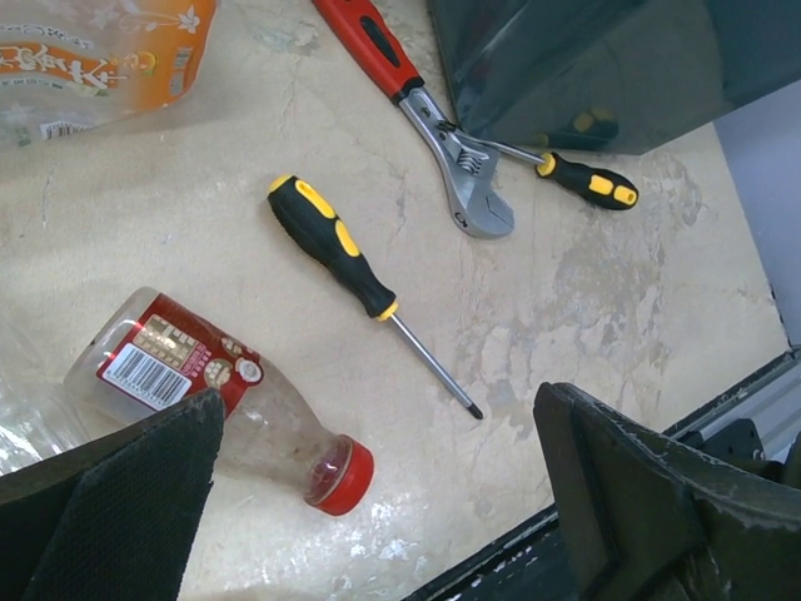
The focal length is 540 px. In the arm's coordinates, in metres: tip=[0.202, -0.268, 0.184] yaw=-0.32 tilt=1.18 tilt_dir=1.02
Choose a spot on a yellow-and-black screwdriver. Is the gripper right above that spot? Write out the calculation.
Yellow-and-black screwdriver: at (361, 276)
Spot straight below the gripper: (270, 418)
Gap right in the image: about 0.054 m
Gap up in the image: about 0.088 m
Image right, in the arm's axes = (cos(yaw), sin(yaw)) = (cos(-0.32), sin(-0.32)) = (0.949, -0.315)
Image up, in the arm's axes = (-sin(yaw), cos(yaw)) = (0.315, 0.949)
Move = gap right * image right + gap up * image up = 0.054 * (0.949, -0.315) + 0.088 * (0.315, 0.949) = (0.079, 0.067) m
New position = tip + move = (0.202, -0.268) + (0.079, 0.067) = (0.281, -0.201) m
Distance to move = sqrt(0.079^2 + 0.067^2) = 0.104 m
Lined up (within 0.02 m)? 0.104 >= 0.02, so no
